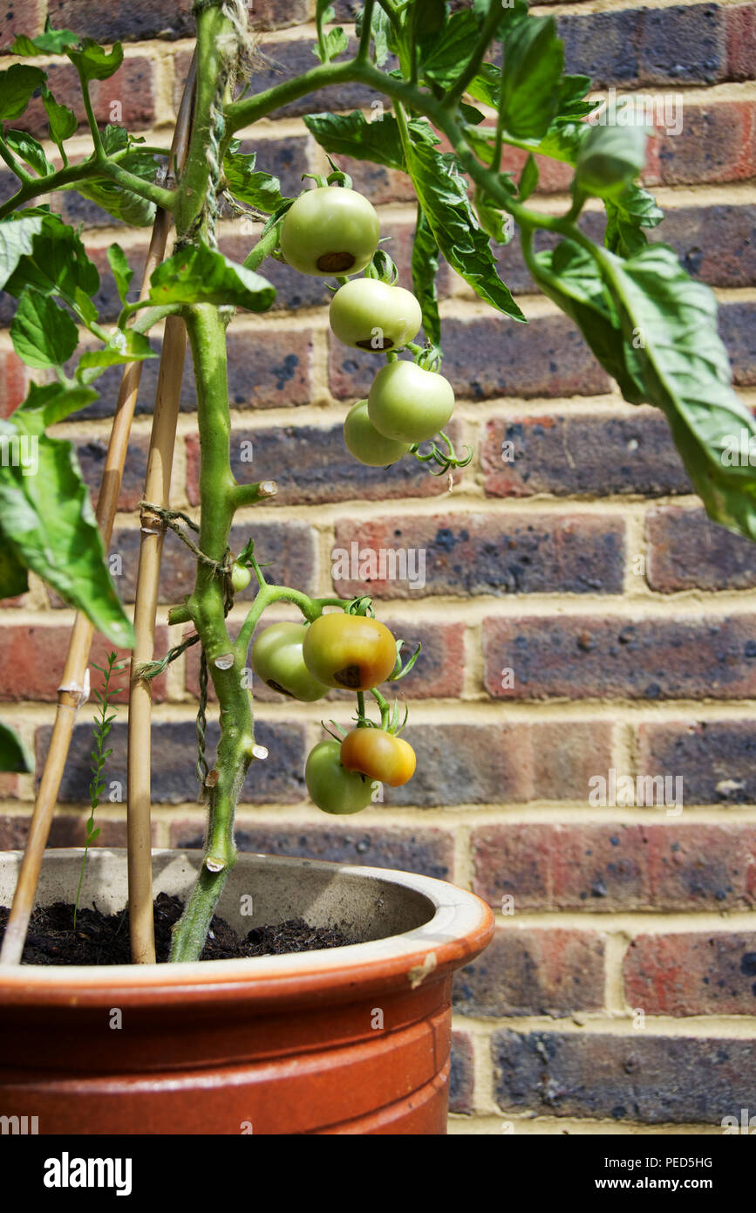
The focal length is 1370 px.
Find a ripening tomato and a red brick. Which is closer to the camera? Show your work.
Ripening tomato: pixel (330, 232), depth ≈ 71.3 cm
Red brick: pixel (484, 554), depth ≈ 110.3 cm
Comparison: 71.3 < 110.3
Answer: ripening tomato
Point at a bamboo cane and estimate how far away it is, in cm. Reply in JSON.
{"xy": [148, 640], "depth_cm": 80.9}
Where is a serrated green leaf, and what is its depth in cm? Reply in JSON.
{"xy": [458, 226], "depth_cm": 73.8}
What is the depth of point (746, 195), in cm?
109.9
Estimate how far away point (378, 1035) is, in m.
0.695
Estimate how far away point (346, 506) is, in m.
1.125
